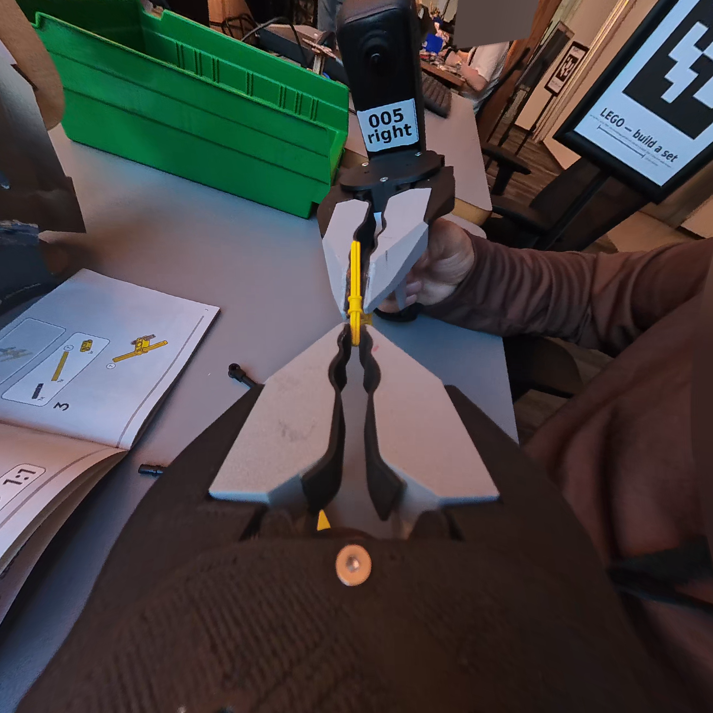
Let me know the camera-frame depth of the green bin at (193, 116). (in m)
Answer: 0.291 meters
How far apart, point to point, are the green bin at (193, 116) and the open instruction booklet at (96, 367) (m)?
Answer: 0.263 meters
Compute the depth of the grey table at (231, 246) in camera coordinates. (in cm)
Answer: 29.7 centimeters
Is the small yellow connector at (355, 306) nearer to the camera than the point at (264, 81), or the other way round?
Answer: the small yellow connector at (355, 306)
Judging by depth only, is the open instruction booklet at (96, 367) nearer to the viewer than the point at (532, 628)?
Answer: no
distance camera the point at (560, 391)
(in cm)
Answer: 39.0 centimeters
